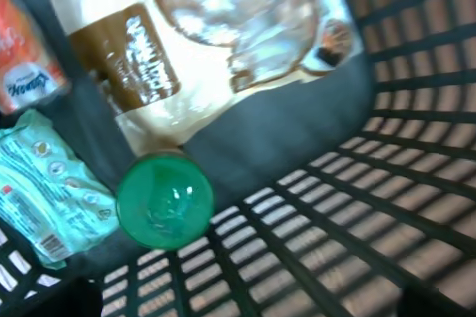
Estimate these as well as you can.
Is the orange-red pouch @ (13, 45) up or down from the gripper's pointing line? Up
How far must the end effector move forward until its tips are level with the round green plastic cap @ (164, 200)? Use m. 0.119 metres
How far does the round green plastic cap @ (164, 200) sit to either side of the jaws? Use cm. 5.6 centimetres left
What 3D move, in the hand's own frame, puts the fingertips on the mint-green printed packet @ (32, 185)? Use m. 0.166 metres left / 0.040 metres down / 0.151 metres forward
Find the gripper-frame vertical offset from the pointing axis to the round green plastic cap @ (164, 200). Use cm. 3.5 centimetres down
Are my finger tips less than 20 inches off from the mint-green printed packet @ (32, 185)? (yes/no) Yes
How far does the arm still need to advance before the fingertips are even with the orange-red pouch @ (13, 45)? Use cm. 17.3 centimetres
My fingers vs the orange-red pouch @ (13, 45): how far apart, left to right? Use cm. 16.4 centimetres left
